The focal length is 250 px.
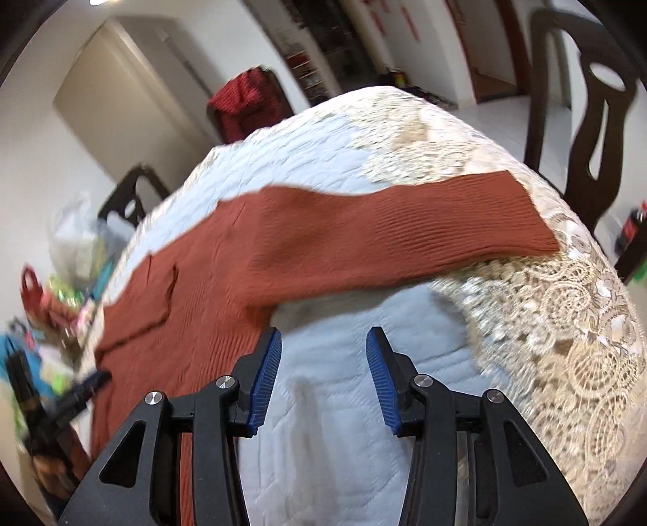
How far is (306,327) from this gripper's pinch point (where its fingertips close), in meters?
0.019

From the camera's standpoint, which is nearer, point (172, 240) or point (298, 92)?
point (172, 240)

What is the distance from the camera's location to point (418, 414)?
0.063m

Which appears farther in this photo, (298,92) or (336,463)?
(298,92)

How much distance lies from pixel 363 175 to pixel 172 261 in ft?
0.854

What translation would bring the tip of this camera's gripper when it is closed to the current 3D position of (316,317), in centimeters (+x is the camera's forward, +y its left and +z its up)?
(1.7, 0.4, 1.0)

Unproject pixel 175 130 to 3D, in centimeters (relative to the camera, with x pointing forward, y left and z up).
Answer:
(86.8, 67.2, 65.1)

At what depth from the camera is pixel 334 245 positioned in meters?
0.156

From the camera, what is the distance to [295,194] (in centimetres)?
16.7

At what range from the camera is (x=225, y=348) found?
0.153 metres

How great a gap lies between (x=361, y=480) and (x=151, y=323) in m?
0.256

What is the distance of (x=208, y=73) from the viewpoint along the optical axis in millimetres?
1240

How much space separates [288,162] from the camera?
302 mm

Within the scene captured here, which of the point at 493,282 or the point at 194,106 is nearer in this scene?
the point at 493,282

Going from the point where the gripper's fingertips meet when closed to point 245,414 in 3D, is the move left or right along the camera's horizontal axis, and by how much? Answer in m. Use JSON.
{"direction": "left", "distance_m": 0.024}

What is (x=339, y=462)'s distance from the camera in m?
0.090

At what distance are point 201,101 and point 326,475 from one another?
1469mm

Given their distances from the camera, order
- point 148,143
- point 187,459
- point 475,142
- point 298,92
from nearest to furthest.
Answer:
point 187,459, point 475,142, point 148,143, point 298,92

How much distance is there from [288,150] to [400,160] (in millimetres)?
195

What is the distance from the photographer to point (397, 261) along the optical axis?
135mm

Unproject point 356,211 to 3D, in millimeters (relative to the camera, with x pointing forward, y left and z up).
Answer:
(168, -24, 42)

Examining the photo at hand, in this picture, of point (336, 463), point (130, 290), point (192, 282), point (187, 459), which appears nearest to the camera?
point (336, 463)

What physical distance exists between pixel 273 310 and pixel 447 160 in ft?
0.601

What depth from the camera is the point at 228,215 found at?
270mm

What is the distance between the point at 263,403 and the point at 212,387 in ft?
0.061

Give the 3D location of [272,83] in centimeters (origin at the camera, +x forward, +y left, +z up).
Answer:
(76.7, 19.4, 74.5)

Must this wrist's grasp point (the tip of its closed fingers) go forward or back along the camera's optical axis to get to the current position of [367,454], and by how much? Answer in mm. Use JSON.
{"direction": "back", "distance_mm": 41}
